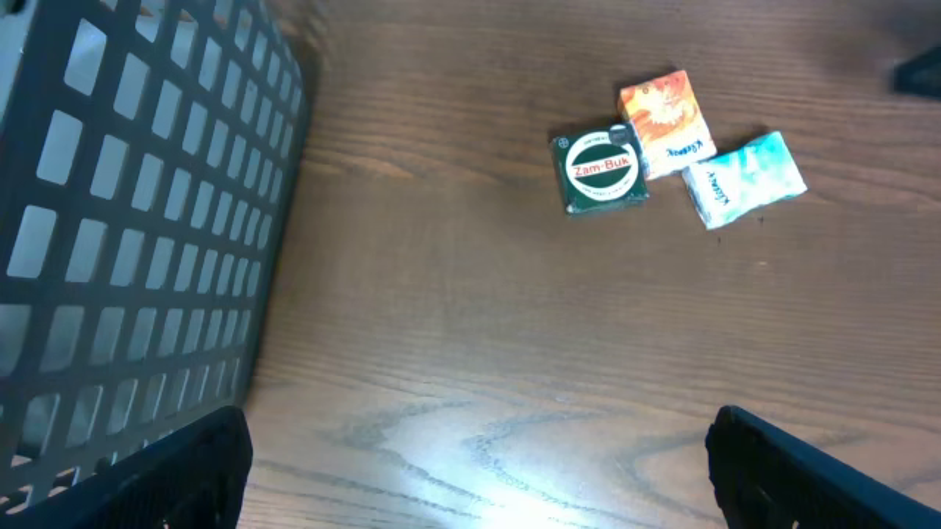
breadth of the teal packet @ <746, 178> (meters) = 0.044
